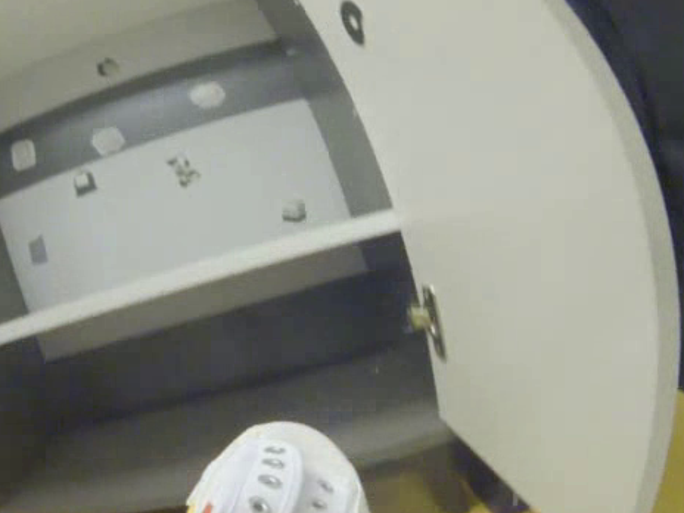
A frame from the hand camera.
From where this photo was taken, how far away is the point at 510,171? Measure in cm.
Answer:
21.1 cm from the camera.
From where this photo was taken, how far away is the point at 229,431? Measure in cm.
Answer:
44.3 cm from the camera.
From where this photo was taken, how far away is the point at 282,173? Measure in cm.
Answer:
65.4 cm from the camera.
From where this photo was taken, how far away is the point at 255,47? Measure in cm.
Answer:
64.3 cm from the camera.
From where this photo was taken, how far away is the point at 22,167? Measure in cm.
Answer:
57.5 cm from the camera.
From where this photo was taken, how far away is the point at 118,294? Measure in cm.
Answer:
33.9 cm from the camera.
